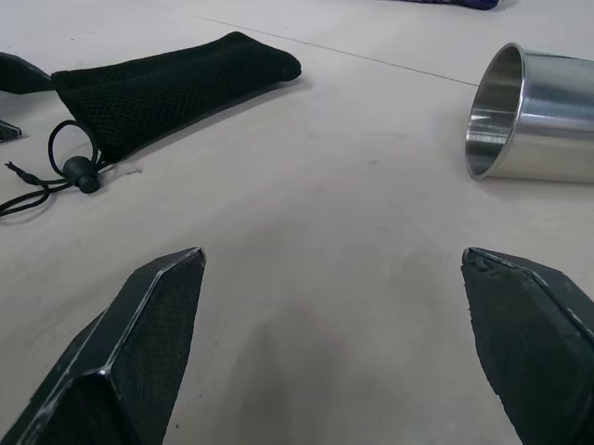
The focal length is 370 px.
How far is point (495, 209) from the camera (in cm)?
16.6
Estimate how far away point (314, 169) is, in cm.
19.2
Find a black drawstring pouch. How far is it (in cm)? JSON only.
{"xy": [128, 104], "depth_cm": 20.5}
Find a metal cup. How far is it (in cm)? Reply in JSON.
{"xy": [531, 125], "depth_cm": 15.5}
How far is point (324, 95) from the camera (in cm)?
25.7
